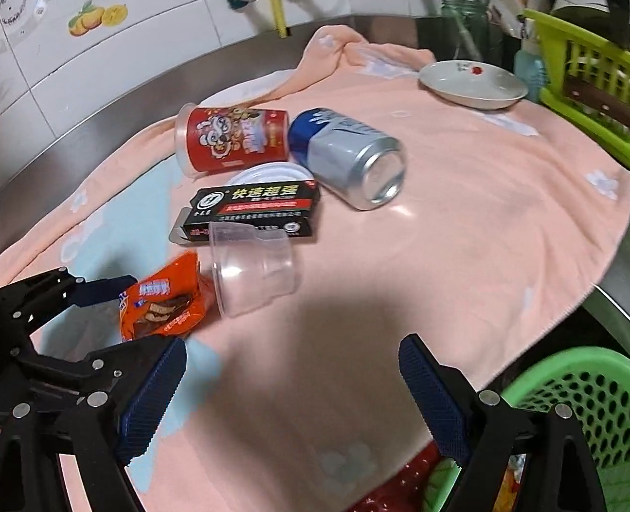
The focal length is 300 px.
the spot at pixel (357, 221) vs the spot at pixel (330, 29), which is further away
spot at pixel (330, 29)
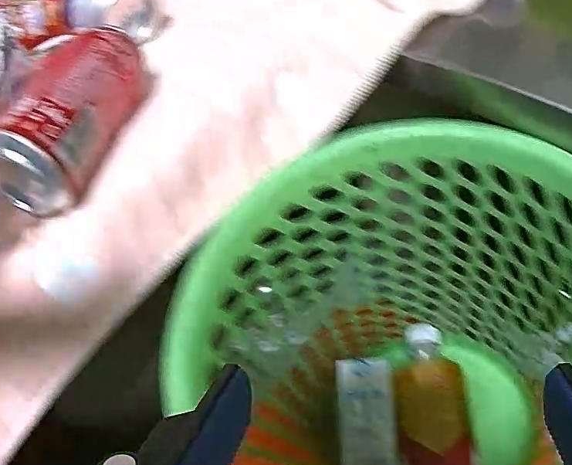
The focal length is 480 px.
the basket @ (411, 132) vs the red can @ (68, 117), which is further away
basket
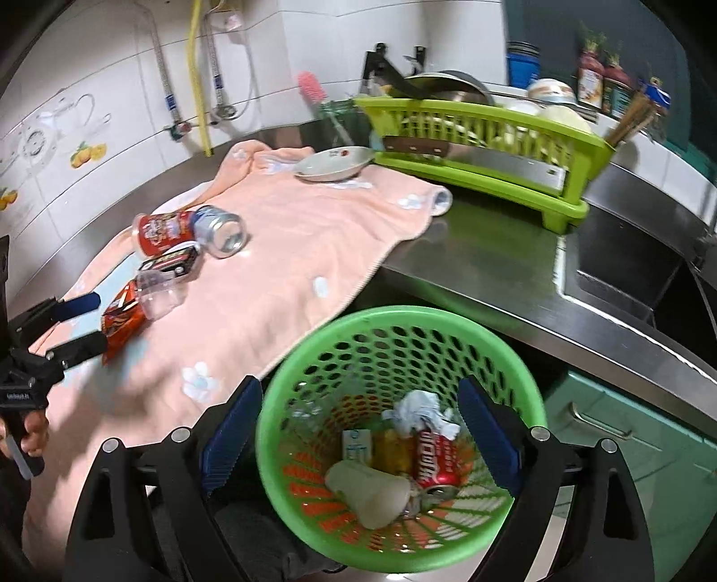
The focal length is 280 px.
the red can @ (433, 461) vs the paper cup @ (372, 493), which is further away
red can
